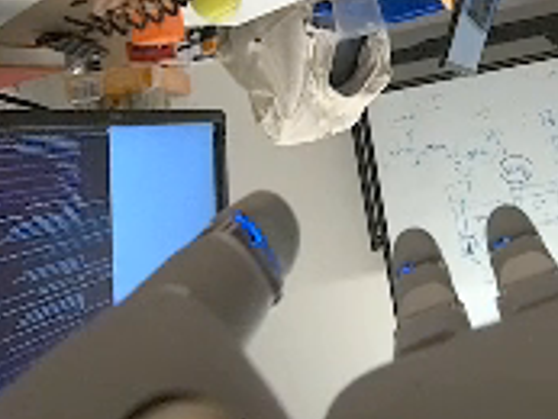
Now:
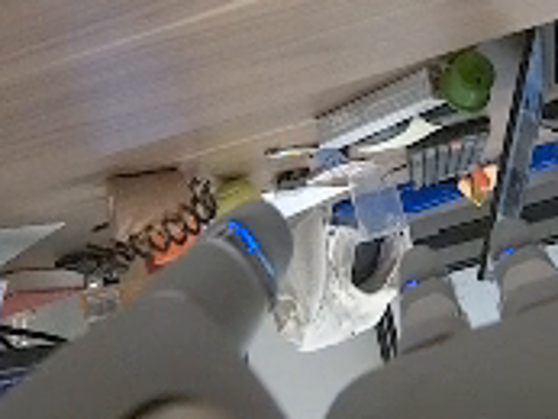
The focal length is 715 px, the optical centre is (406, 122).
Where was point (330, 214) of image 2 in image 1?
[310, 14]
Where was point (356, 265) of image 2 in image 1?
[334, 69]
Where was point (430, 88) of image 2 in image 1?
out of view
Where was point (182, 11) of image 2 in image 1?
out of view
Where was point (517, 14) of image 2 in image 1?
out of view
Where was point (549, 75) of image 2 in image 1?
out of view
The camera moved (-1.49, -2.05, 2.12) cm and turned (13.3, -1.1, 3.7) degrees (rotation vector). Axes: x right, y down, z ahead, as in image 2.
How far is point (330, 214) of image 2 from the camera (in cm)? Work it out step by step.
In image 1: (310, 14)
Lens distortion: small, but non-square pixels can throw off triangulation
Depth by eye ≈ 144.4 cm
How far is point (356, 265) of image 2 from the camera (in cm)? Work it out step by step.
In image 1: (334, 69)
Lens distortion: small, but non-square pixels can throw off triangulation
Depth by eye ≈ 157.4 cm
